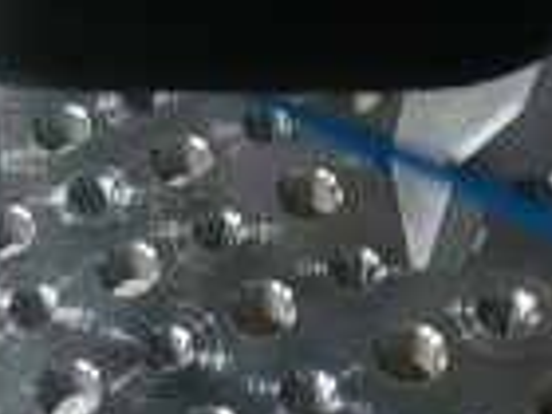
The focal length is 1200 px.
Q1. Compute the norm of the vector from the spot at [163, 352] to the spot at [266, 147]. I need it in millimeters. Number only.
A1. 36

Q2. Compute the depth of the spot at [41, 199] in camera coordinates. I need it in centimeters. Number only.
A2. 17.5

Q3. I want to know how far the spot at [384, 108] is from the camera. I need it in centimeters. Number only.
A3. 18.1

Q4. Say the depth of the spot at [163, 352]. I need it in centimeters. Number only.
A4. 16.2

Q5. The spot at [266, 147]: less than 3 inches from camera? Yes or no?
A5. No.

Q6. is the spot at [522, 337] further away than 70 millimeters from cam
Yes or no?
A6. Yes.

